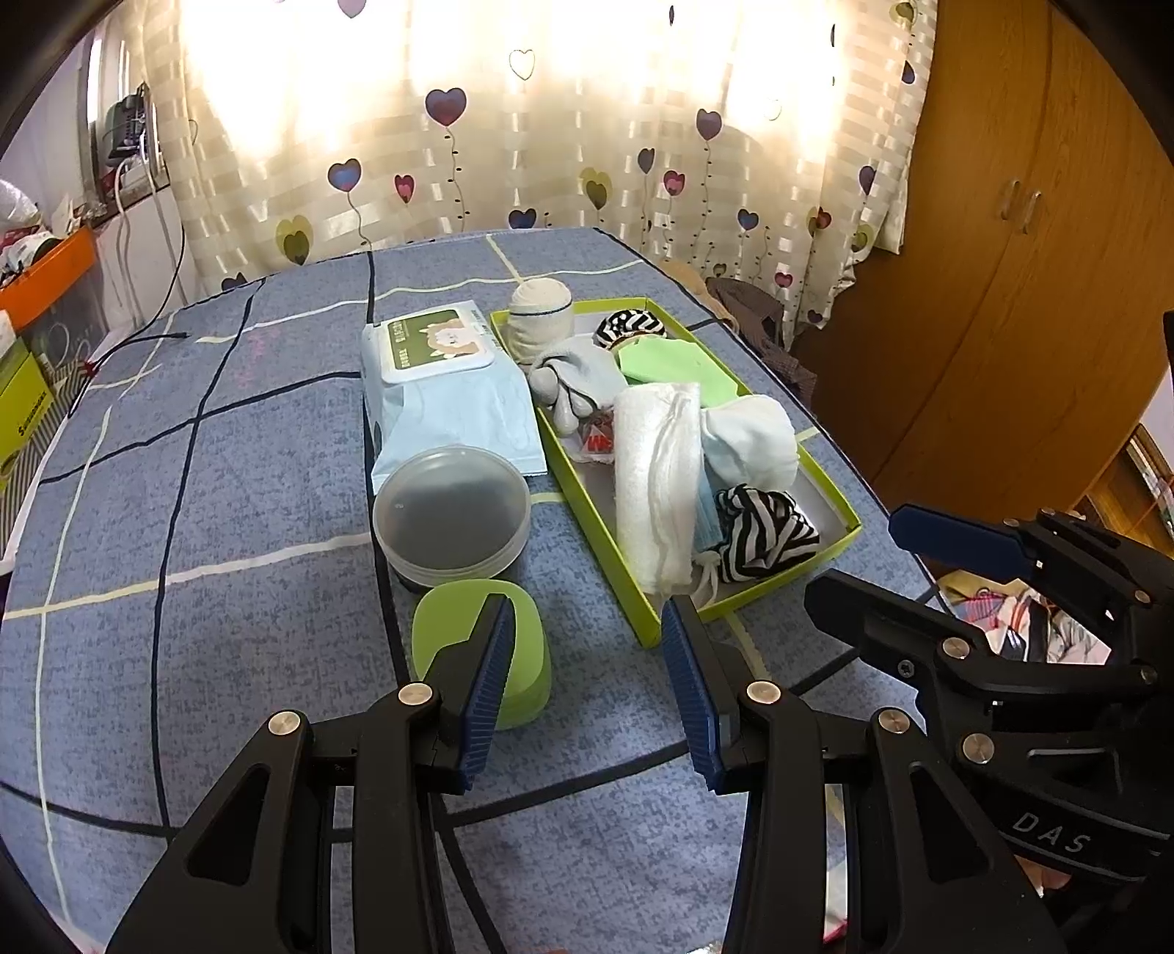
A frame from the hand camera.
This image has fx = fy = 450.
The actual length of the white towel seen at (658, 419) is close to 4.1in.
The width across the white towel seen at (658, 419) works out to 1.6in.
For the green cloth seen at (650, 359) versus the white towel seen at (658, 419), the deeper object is the green cloth.
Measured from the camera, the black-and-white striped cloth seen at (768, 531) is 8.6in away.
